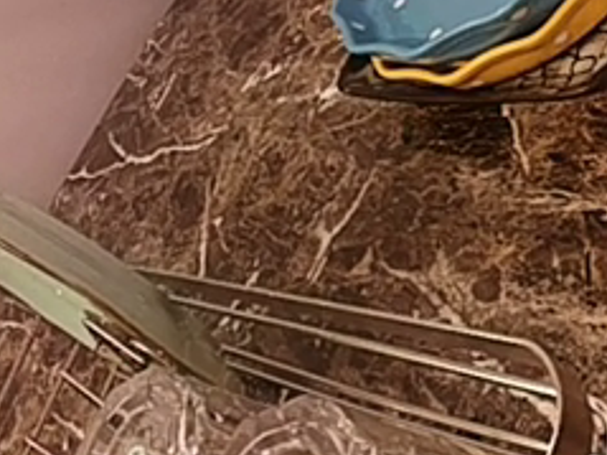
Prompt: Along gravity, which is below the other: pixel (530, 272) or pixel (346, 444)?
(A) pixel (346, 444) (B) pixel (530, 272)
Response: B

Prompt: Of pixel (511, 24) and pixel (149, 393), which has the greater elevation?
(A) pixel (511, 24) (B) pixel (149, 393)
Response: B

